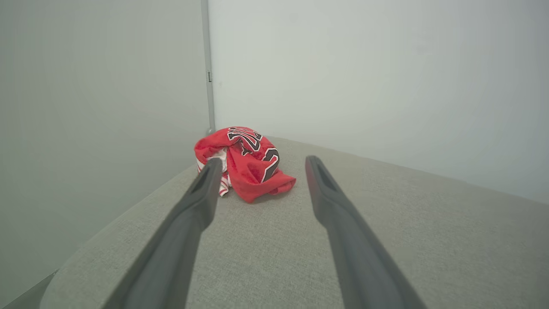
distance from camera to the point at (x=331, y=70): 64.0 cm.
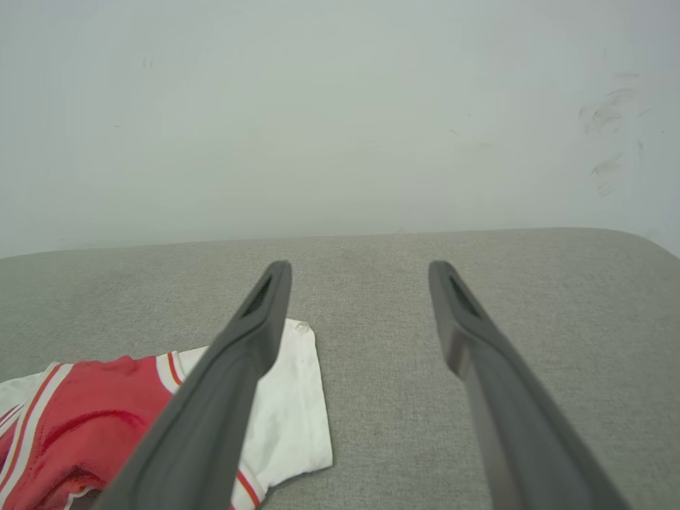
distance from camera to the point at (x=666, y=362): 26.3 cm.
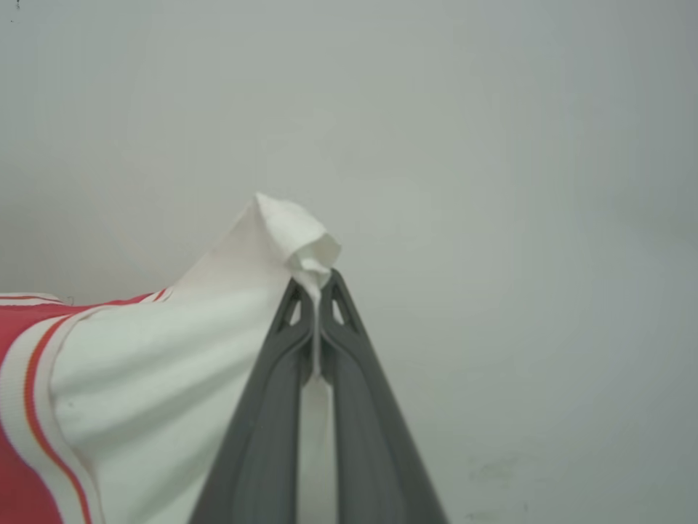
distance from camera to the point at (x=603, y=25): 37.9 cm.
